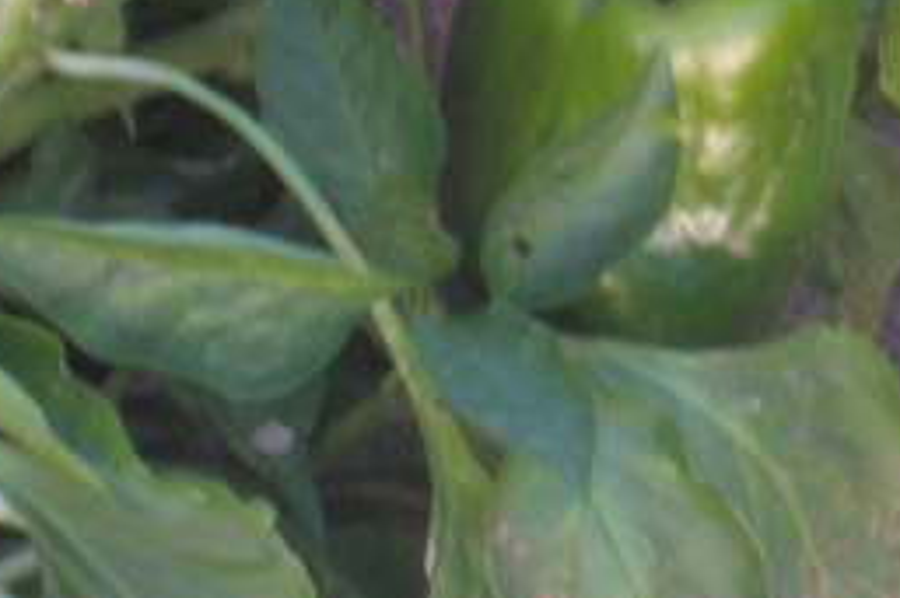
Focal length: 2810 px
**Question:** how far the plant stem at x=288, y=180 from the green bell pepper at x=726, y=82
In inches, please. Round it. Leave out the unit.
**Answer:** 4

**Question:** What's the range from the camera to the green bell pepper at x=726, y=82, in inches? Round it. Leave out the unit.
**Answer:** 22

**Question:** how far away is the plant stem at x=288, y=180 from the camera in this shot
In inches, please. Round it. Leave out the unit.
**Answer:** 21

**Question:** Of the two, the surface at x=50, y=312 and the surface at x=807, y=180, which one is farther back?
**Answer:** surface at x=807, y=180

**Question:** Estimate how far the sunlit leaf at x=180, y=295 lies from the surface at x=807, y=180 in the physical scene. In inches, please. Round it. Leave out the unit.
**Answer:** 6

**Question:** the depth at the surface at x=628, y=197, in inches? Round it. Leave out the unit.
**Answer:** 21

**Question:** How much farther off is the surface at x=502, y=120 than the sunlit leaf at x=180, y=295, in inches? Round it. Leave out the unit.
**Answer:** 4

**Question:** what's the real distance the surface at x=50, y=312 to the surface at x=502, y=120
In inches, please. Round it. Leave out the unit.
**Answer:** 5

